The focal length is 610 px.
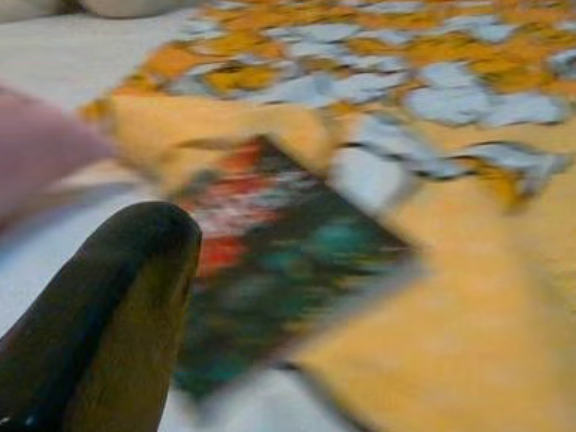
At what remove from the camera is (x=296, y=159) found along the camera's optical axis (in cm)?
44.4

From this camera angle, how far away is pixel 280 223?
15.23 inches

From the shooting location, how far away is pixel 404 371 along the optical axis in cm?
27.5

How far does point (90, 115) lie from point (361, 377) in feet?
1.41

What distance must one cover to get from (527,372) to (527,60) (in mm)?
675

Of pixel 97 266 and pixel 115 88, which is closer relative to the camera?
pixel 97 266

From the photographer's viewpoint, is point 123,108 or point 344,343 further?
point 123,108

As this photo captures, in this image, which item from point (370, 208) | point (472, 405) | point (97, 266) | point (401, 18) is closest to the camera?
point (97, 266)

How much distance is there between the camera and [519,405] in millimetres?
251

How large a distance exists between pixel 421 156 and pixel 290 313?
0.550ft

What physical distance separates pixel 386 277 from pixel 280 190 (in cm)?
12.3

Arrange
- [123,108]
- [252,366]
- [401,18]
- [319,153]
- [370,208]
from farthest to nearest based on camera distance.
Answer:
[401,18] > [123,108] > [319,153] > [370,208] > [252,366]

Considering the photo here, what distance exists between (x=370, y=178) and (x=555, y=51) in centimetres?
60.0

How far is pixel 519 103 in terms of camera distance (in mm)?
659

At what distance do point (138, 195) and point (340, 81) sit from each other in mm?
352

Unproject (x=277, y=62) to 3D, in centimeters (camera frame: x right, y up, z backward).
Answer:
(-1.5, 21.9, -85.8)

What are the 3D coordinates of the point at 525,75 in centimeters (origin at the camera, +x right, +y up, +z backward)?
(31.1, 18.4, -76.1)

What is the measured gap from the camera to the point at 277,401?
0.28 meters

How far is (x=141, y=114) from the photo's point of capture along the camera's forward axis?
54.7cm

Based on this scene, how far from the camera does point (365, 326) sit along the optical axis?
30.0 cm

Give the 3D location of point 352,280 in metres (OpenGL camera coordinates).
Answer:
(0.034, -0.034, -0.325)

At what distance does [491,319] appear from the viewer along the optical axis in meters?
0.28

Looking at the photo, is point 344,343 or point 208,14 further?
point 208,14
